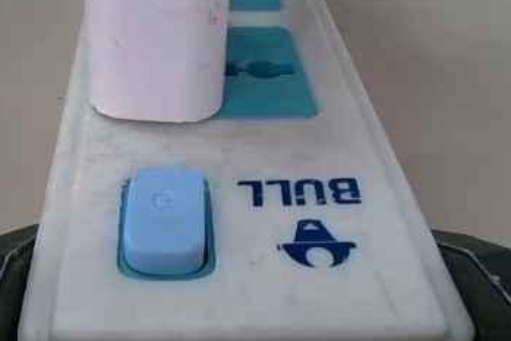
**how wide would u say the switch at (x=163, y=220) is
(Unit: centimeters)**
1.1 cm.

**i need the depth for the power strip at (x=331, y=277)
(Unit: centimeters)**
7.3 cm.

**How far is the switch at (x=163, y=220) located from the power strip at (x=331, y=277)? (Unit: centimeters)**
2.3 cm.

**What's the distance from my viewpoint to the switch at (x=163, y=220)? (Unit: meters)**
0.075 m.

